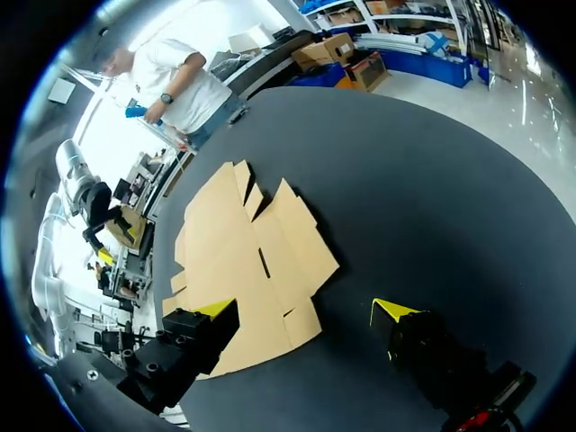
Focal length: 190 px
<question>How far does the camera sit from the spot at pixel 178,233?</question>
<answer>41.8 cm</answer>
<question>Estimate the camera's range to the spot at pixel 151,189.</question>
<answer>121.7 cm</answer>
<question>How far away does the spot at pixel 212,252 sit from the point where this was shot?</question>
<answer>29.3 cm</answer>
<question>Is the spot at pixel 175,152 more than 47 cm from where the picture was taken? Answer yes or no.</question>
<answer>yes</answer>
